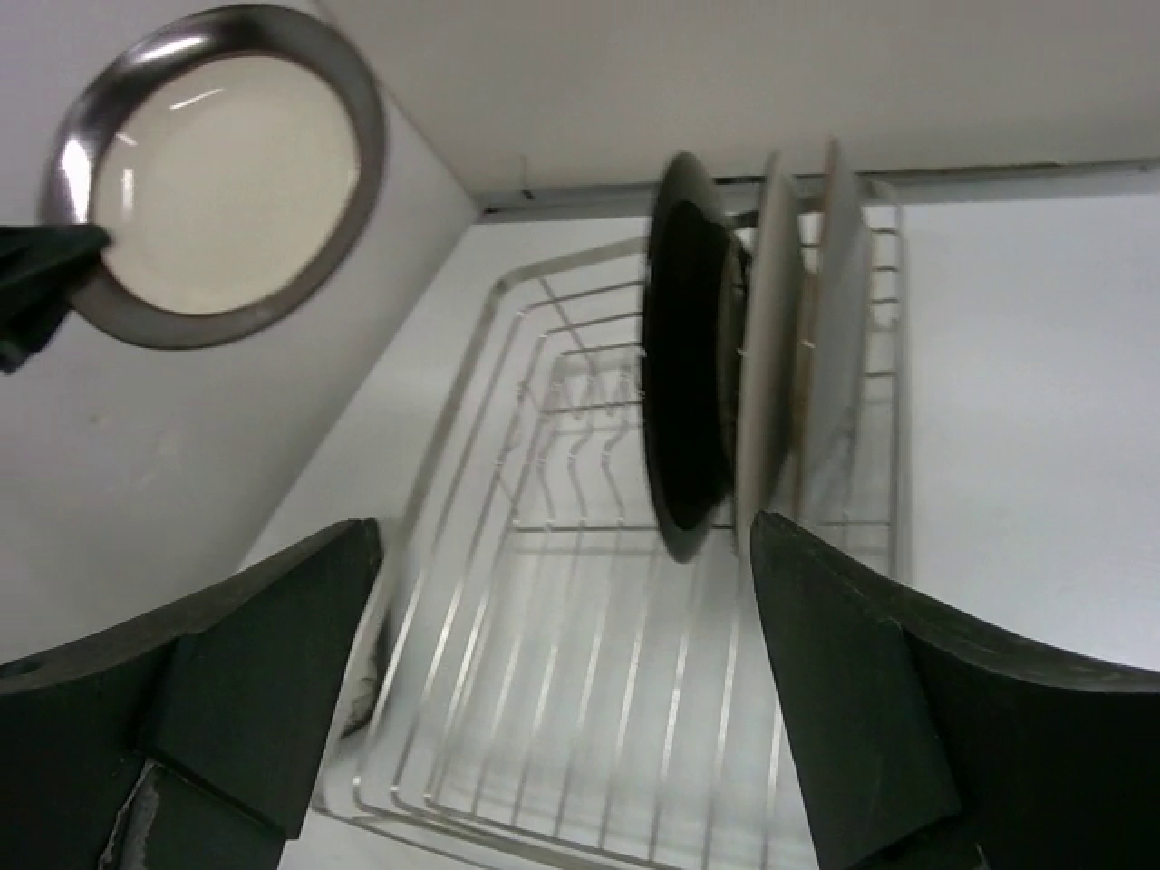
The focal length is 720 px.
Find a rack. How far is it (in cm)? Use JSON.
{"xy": [577, 715], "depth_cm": 44.0}
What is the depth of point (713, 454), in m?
0.36
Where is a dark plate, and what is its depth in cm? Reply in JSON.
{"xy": [695, 254], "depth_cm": 32.9}
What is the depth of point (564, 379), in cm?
62.5
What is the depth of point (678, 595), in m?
0.45
